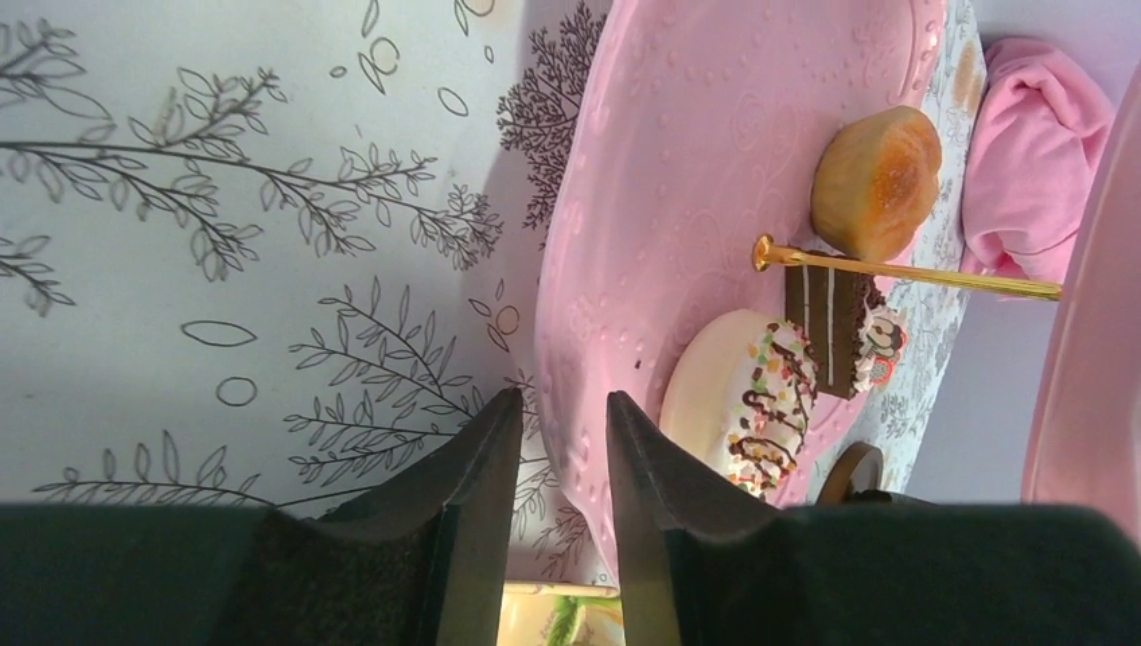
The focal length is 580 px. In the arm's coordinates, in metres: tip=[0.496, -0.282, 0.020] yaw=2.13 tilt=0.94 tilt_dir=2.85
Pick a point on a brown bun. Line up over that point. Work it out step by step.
Brown bun: pixel (875, 182)
Going straight down, the gripper lands at: (565, 402)
Offset right in the picture ≈ 0.138 m
Offset up in the picture ≈ 0.051 m
Picture right, in the arm's axes = (cos(yaw), sin(yaw)) = (cos(2.13), sin(2.13)) = (-0.531, 0.848)
Picture up, in the arm's axes = (-sin(yaw), cos(yaw)) = (-0.848, -0.531)
Move = offset right × picture right + offset up × picture up = 0.138 × (-0.531, 0.848) + 0.051 × (-0.848, -0.531) = (-0.117, 0.090) m
Goal = tip + move = (0.496, -0.282) + (-0.117, 0.090) = (0.379, -0.192) m
Length of the move = √((-0.117)² + 0.090²) = 0.148 m
Lined up before the move (within 0.02 m)? 0.148 ≥ 0.02, so no
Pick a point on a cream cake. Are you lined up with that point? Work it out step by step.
Cream cake: pixel (733, 397)
Going straight down, the gripper lands at: (565, 402)
Offset right in the picture ≈ 0.054 m
Offset up in the picture ≈ -0.010 m
Picture right, in the arm's axes = (cos(yaw), sin(yaw)) = (cos(2.13), sin(2.13)) = (-0.531, 0.848)
Picture up, in the arm's axes = (-sin(yaw), cos(yaw)) = (-0.848, -0.531)
Move = offset right × picture right + offset up × picture up = 0.054 × (-0.531, 0.848) + (-0.010) × (-0.848, -0.531) = (-0.020, 0.051) m
Goal = tip + move = (0.496, -0.282) + (-0.020, 0.051) = (0.476, -0.231) m
Length of the move = √((-0.020)² + 0.051²) = 0.055 m
Lined up (within 0.02 m)? 0.055 ≥ 0.02, so no
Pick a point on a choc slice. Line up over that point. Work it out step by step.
Choc slice: pixel (825, 323)
Going straight down, the gripper lands at: (565, 402)
Offset right in the picture ≈ 0.129 m
Offset up in the picture ≈ -0.003 m
Picture right, in the arm's axes = (cos(yaw), sin(yaw)) = (cos(2.13), sin(2.13)) = (-0.531, 0.848)
Picture up, in the arm's axes = (-sin(yaw), cos(yaw)) = (-0.848, -0.531)
Move = offset right × picture right + offset up × picture up = 0.129 × (-0.531, 0.848) + (-0.003) × (-0.848, -0.531) = (-0.066, 0.111) m
Goal = tip + move = (0.496, -0.282) + (-0.066, 0.111) = (0.430, -0.171) m
Length of the move = √((-0.066)² + 0.111²) = 0.129 m
Lined up before the move (within 0.02 m)? 0.129 ≥ 0.02, so no
